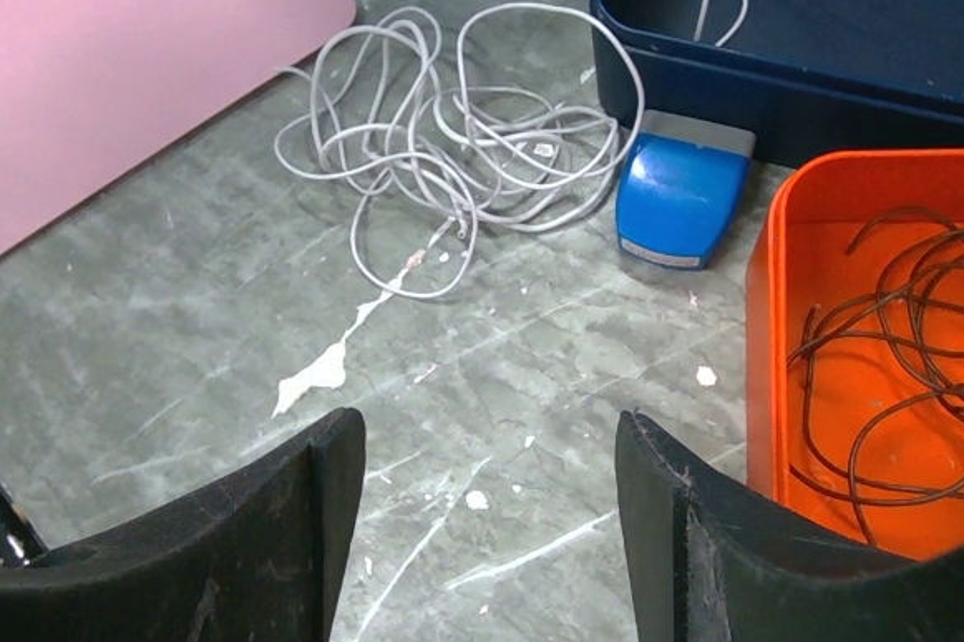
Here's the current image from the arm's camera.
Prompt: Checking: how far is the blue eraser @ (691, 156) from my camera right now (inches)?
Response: 10.2 inches.

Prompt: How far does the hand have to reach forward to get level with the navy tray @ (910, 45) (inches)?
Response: 7.3 inches.

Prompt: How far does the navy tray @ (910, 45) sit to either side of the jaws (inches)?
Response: Right: 6.2 inches.

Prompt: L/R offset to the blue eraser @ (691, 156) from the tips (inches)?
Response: Right: 2.7 inches.

